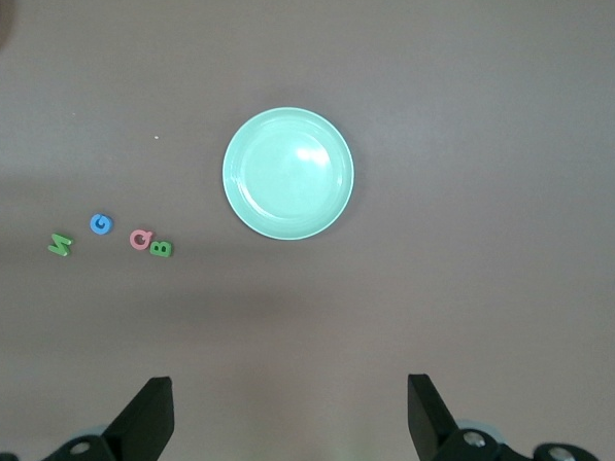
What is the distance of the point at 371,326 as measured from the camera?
0.652 metres

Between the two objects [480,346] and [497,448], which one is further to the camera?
[480,346]

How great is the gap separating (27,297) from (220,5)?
568 millimetres

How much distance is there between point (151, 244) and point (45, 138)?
234 millimetres

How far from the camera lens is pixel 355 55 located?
60.1 centimetres

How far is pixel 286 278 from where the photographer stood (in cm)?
64.8

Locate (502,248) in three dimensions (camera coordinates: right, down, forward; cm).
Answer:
(31.1, 2.9, 62.7)

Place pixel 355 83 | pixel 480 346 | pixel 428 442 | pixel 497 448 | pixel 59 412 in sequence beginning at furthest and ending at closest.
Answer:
pixel 59 412 → pixel 480 346 → pixel 355 83 → pixel 428 442 → pixel 497 448

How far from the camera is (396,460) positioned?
0.681 meters

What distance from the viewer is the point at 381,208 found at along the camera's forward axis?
62.8 cm

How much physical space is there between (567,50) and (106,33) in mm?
694

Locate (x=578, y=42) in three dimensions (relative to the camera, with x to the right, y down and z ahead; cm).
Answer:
(40.4, -28.0, 58.4)

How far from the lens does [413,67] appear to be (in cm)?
59.9

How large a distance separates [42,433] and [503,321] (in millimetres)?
817

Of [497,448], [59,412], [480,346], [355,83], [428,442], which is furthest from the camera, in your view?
[59,412]

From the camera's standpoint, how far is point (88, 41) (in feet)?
2.017

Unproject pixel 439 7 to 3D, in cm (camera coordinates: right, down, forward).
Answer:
(19.6, -33.1, 58.7)

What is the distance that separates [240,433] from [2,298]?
462 millimetres

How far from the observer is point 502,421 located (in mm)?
662

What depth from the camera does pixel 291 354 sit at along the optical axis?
2.178ft

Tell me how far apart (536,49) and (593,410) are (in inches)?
23.49

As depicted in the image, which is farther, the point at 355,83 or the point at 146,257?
the point at 146,257

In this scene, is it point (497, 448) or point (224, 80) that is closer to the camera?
point (497, 448)
